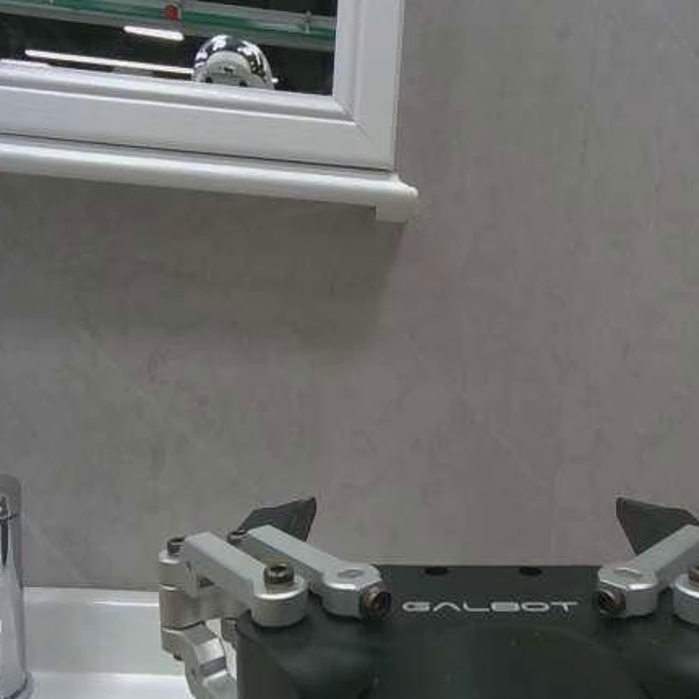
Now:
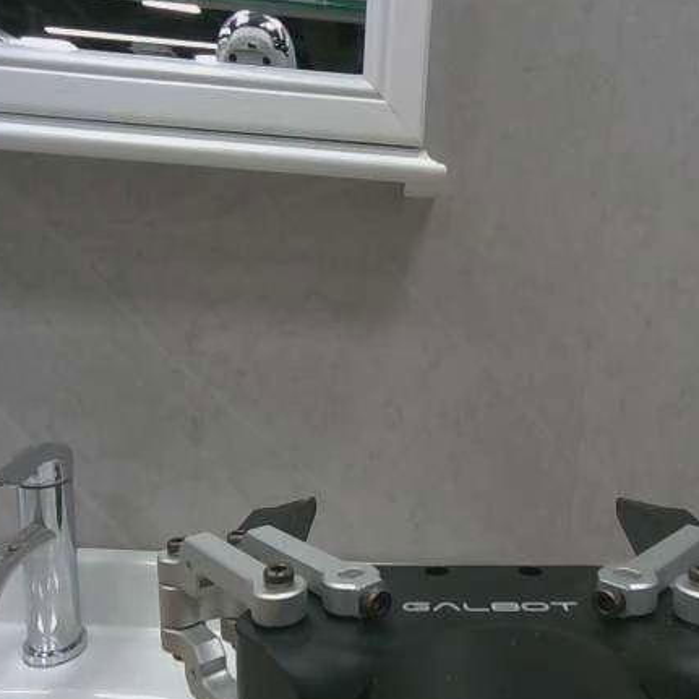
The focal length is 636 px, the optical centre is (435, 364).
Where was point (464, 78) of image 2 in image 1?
[438, 102]
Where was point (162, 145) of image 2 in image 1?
[122, 164]
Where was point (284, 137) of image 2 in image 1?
[250, 157]
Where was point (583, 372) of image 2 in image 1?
[559, 400]
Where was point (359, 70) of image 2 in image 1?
[328, 91]
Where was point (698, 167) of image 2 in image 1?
[673, 194]
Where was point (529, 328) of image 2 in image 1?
[504, 355]
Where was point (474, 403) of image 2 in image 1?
[448, 432]
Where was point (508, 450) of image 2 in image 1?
[483, 481]
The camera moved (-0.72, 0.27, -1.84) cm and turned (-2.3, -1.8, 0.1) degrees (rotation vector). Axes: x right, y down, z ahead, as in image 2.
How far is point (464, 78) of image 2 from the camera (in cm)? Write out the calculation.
In image 1: (438, 102)
Lens distortion: small
Without the rotation = (438, 102) rotated by (2.3, 1.8, -0.1) degrees = (458, 71)
Disparity in y = 71 − 78 = -7 px, too small to triangulate
Estimated depth ≈ 58.4 cm
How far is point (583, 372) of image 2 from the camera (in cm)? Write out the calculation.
In image 1: (559, 400)
Lens distortion: small
Without the rotation = (559, 400) rotated by (2.3, 1.8, -0.1) degrees = (580, 374)
Disparity in x = 580 − 583 = -3 px, too small to triangulate
Estimated depth ≈ 63.4 cm
